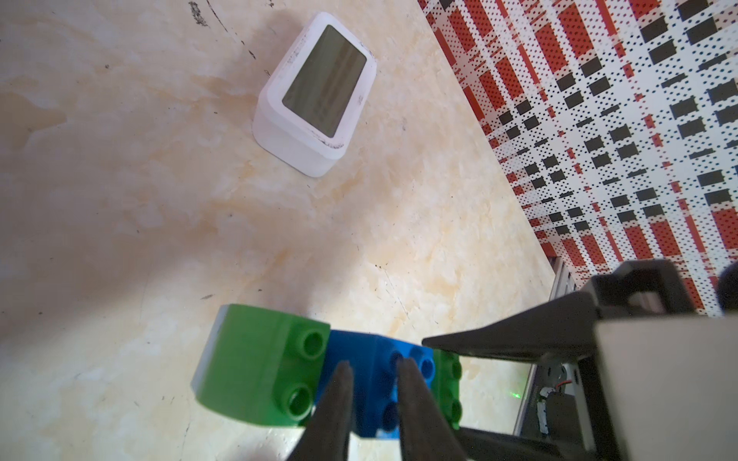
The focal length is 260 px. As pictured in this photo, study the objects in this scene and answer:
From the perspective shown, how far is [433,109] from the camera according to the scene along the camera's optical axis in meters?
0.401

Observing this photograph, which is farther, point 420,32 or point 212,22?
point 420,32

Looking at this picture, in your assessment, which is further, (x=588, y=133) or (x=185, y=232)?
(x=588, y=133)

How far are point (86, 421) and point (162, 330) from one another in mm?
48

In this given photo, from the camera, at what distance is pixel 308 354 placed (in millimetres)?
90

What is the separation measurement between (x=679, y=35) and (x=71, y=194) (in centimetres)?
63.2

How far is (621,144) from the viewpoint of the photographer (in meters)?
0.413

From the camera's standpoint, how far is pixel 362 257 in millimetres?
264

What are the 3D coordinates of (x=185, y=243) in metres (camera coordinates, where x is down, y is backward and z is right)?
(0.010, -0.180, -0.130)

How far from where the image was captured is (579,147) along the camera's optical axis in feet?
1.471

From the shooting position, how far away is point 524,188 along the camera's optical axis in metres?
0.537

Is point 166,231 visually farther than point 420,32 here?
No

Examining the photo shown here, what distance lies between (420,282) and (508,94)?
0.384m

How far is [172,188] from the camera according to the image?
0.183m

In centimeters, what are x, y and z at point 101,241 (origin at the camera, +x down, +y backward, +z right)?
(0.7, -15.6, -16.4)

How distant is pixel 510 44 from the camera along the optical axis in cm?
43.6

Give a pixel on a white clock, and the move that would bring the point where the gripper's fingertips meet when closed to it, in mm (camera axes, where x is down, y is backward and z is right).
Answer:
(315, 95), offset (-154, -121, -48)

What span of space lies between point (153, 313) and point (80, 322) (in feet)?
0.102
